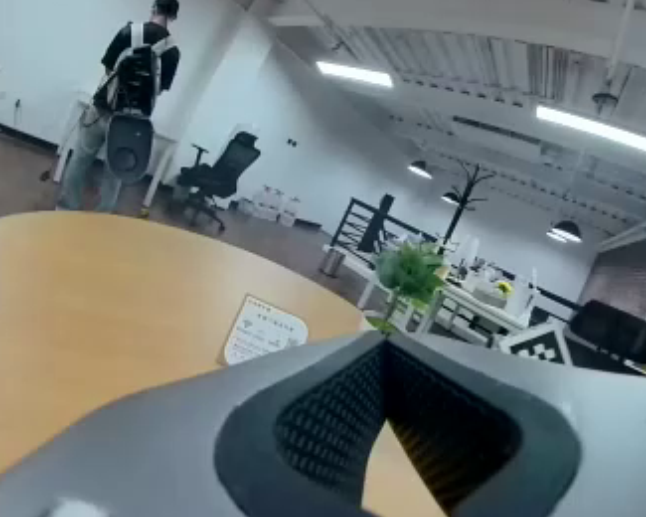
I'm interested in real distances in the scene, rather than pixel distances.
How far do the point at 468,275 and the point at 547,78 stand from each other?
2.260 metres

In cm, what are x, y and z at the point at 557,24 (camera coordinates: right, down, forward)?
(155.3, -151.0, 121.8)

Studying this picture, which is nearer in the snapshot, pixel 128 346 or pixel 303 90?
pixel 128 346

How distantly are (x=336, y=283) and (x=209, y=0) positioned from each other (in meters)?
3.911

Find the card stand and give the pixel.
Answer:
(263, 329)

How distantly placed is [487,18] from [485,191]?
3.419 metres

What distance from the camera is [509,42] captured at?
6.463 feet

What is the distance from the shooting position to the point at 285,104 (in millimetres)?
4446

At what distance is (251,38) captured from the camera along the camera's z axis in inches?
131.11

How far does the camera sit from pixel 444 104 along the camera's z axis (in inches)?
140.48

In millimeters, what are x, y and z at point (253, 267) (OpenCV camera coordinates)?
(-220, 31, 974)

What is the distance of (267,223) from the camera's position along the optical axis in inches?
191.95

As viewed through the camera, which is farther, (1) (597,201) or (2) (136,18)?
(1) (597,201)

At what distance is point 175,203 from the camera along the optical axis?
358.6 centimetres

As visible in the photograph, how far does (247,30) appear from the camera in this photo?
10.627 ft

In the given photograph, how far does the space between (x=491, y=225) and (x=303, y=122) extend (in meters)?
3.682

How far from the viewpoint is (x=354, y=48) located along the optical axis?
3.652 metres

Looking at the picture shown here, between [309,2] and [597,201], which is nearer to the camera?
[309,2]
